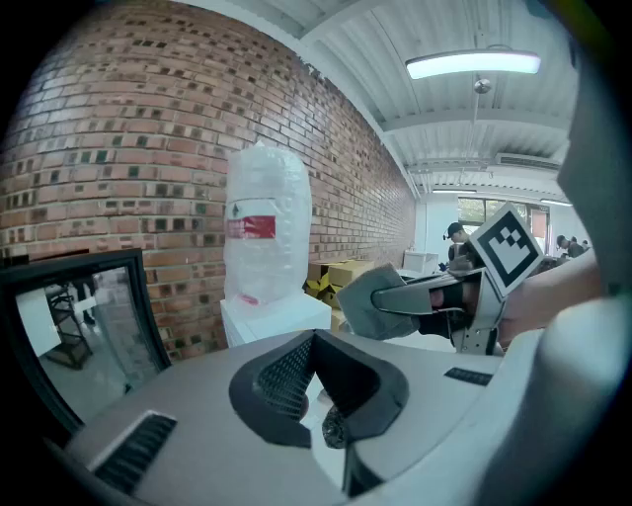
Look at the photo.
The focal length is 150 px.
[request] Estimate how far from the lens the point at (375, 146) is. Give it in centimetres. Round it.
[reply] 161
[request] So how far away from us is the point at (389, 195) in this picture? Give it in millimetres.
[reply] 2078
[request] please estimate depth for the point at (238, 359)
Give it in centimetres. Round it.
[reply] 6
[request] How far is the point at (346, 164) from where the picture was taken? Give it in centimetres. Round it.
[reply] 114
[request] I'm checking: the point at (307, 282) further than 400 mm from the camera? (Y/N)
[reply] Y.
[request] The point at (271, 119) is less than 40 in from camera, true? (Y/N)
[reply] Y.
